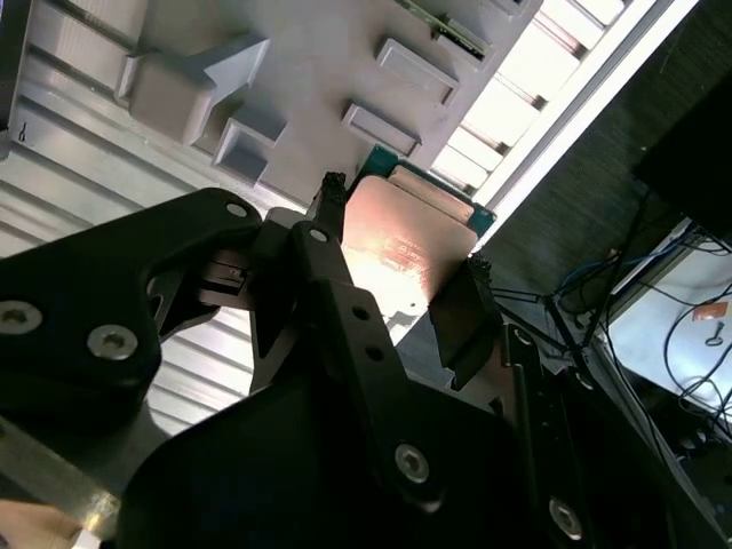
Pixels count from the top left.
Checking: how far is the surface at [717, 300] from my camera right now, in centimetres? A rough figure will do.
About 127 cm from the camera.
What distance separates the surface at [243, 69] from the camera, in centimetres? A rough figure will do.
28 cm from the camera.
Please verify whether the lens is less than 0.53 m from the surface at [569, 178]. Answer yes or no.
No
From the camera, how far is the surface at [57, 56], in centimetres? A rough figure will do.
31 cm.
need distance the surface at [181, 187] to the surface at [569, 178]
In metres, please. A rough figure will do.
Close to 1.14 m.
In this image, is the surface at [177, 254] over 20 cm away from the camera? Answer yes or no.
No
